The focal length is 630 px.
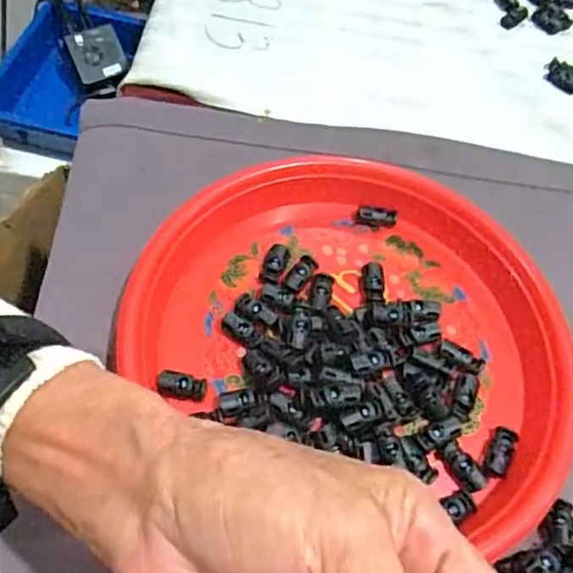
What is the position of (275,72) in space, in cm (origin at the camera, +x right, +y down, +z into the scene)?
(-0.9, -17.3, 50.3)

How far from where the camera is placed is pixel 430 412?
368 millimetres

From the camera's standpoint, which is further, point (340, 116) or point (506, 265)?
point (340, 116)

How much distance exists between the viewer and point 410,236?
0.44m

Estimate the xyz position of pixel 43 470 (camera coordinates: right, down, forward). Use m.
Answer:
(-0.079, 0.060, 0.206)

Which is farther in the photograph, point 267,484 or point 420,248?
point 420,248

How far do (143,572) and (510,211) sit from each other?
36.7 centimetres

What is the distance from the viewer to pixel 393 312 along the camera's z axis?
0.39 metres

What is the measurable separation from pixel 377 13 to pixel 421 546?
49.4cm

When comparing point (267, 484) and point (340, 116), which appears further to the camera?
point (340, 116)

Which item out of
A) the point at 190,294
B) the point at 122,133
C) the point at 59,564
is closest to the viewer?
the point at 59,564

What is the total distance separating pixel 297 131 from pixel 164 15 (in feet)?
0.56

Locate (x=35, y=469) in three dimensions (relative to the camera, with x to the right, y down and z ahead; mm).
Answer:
(-83, 60, 208)

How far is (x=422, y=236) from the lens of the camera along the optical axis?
0.43 meters

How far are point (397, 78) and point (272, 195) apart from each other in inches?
6.83

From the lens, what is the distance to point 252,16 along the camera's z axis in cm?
54.2

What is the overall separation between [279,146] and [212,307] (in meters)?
0.14

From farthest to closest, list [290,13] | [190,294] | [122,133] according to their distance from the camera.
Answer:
1. [290,13]
2. [122,133]
3. [190,294]

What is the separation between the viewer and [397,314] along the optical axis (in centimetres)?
39.3

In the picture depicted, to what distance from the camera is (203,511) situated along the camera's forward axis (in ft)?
0.56

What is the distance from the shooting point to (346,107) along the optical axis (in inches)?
19.36

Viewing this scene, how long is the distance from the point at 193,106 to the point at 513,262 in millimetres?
256

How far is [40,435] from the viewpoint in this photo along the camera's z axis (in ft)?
0.68
